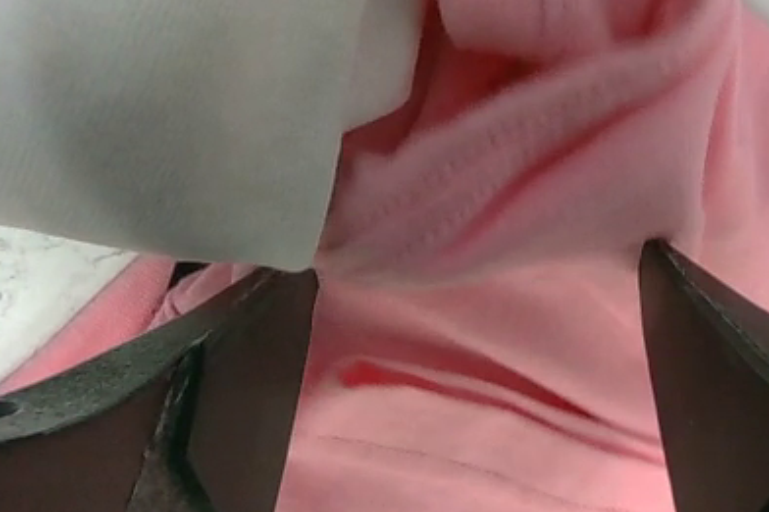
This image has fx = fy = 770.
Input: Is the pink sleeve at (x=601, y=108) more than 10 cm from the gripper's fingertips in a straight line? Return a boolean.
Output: False
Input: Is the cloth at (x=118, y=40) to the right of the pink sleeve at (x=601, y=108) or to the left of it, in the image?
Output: Left.
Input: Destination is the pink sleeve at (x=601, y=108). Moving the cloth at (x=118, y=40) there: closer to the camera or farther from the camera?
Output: Farther.
